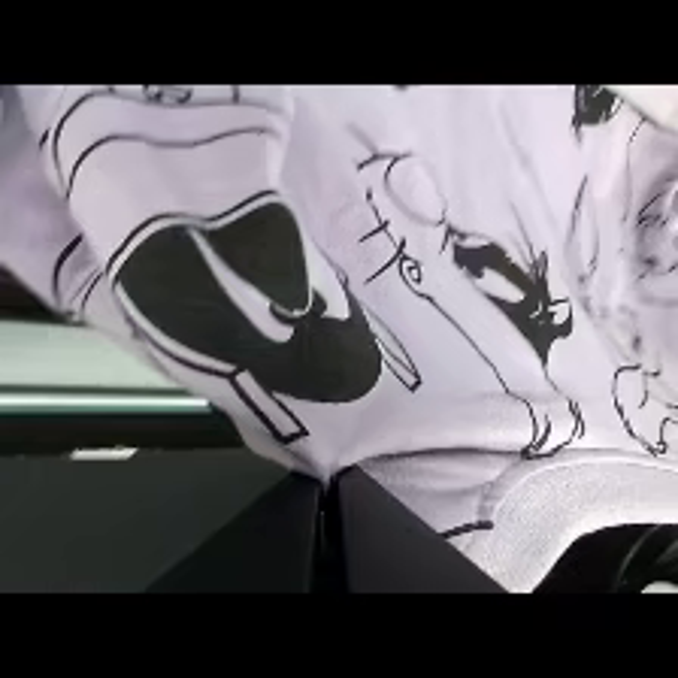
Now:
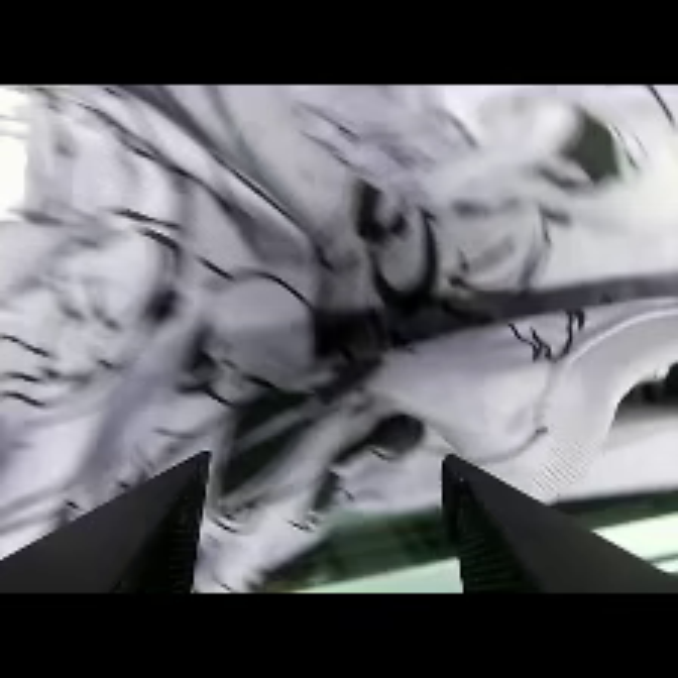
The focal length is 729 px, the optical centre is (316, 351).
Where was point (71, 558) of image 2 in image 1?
on the gripper
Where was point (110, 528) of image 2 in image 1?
on the gripper
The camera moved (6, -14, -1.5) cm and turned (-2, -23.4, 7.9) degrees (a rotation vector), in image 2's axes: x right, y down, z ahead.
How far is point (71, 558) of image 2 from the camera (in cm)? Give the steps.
Same point in image 1: it moves with the camera, so can't triangulate
Estimated depth ≈ 10.9 cm
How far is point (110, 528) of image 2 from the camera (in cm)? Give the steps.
Same point in image 1: it moves with the camera, so can't triangulate
Estimated depth ≈ 12.0 cm
